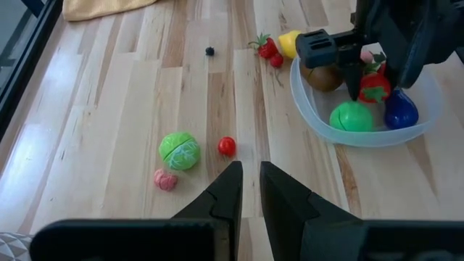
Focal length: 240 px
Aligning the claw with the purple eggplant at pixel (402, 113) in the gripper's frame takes 0.204 m right and 0.023 m down.
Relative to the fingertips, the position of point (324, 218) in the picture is lower.
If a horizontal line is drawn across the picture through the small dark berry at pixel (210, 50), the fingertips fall below it.
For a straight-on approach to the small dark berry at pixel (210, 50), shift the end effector 0.051 m left and 0.050 m up.
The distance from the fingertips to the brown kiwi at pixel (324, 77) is 0.270 m.
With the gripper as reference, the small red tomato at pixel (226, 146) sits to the left.
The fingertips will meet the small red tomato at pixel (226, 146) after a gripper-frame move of 0.021 m left, 0.068 m down and 0.190 m forward.
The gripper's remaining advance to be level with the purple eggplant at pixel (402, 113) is 0.192 m.
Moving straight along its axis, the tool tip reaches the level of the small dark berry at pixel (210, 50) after 0.324 m.
